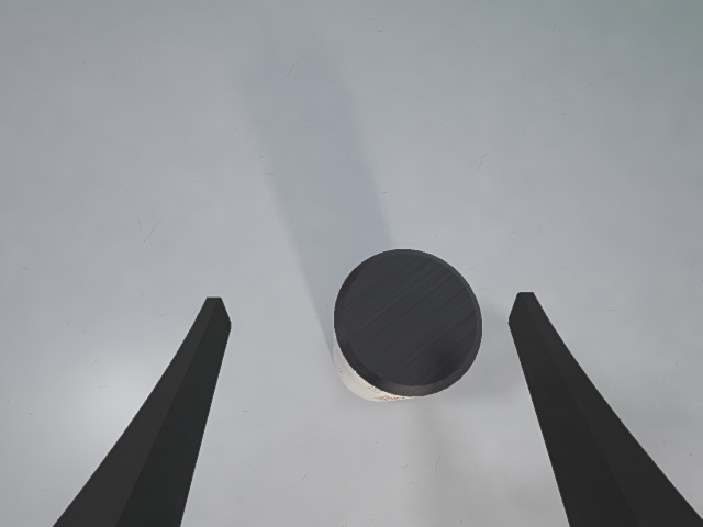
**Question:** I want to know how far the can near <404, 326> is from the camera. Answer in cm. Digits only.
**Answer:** 16.5

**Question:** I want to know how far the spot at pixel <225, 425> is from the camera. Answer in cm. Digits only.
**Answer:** 25.9

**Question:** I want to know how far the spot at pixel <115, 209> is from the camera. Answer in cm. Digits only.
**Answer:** 31.1

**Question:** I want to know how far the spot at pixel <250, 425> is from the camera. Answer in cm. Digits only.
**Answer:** 26.0

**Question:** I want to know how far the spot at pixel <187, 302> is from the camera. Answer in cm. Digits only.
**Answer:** 28.7

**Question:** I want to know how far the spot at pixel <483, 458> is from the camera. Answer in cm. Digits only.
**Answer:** 25.9

